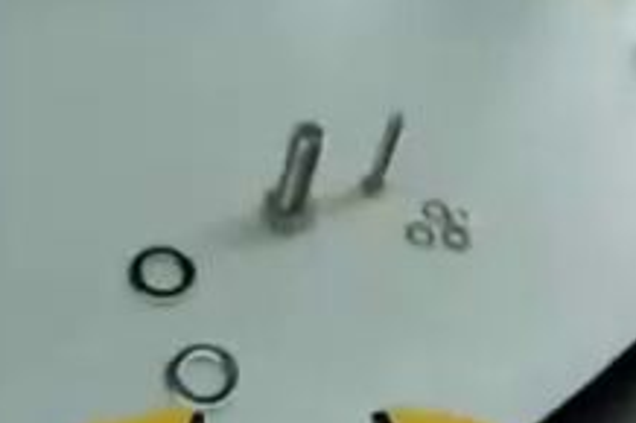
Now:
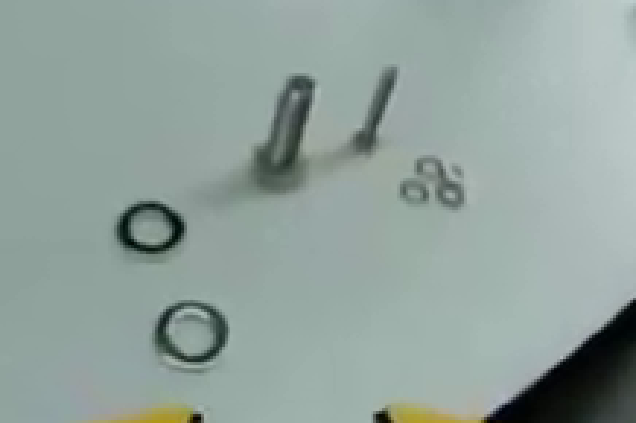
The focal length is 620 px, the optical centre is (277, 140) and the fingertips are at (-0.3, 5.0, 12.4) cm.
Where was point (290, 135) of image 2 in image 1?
[299, 180]
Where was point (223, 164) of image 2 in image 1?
[233, 208]
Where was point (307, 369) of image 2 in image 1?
[315, 407]
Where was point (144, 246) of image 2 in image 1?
[155, 290]
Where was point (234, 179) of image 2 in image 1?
[245, 222]
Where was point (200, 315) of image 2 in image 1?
[210, 357]
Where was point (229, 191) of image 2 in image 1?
[239, 234]
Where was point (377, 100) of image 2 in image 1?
[385, 145]
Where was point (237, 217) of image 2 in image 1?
[248, 260]
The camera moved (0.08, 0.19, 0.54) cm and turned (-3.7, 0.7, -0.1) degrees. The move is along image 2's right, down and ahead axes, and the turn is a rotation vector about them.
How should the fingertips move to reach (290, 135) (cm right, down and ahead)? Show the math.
Match in image 1: (299, 180)
Lens distortion: small
Corrected for the turn = (299, 180) rotated by (3.7, -0.7, 0.1) degrees = (291, 140)
Disparity in y = 140 - 135 = 5 px, too small to triangulate
Depth ~ 33.1 cm
Right of the camera = (x - centre x) * depth / focal length = (290 - 277) * 33.1 / 620 = 0.7 cm
Down from the camera = (y - centre y) * depth / focal length = (135 - 140) * 33.1 / 620 = -0.3 cm
From the fingertips = (right, down, depth) - fingertips = (0.7, -0.3, 33.1) - (-0.3, 5.0, 12.4) = (1.0, -5.3, 20.7) cm
Between the fingers? no
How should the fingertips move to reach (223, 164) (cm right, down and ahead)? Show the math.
Match in image 1: (233, 208)
Lens distortion: small
Corrected for the turn = (233, 208) rotated by (3.7, -0.7, 0.1) degrees = (226, 168)
Disparity in y = 168 - 164 = 4 px, too small to triangulate
Depth ~ 36.0 cm
Right of the camera = (x - centre x) * depth / focal length = (223 - 277) * 36.0 / 620 = -3.1 cm
Down from the camera = (y - centre y) * depth / focal length = (164 - 140) * 36.0 / 620 = 1.4 cm
From the fingertips = (right, down, depth) - fingertips = (-3.1, 1.4, 36.0) - (-0.3, 5.0, 12.4) = (-2.8, -3.6, 23.6) cm
Between the fingers? no
